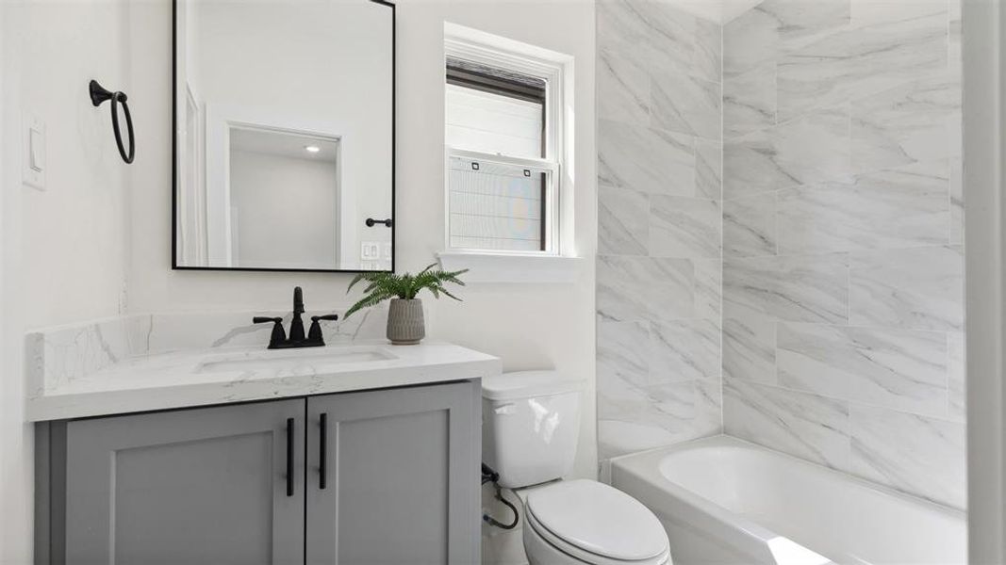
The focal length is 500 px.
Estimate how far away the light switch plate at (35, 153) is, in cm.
83.8
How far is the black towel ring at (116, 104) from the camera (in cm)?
109.9
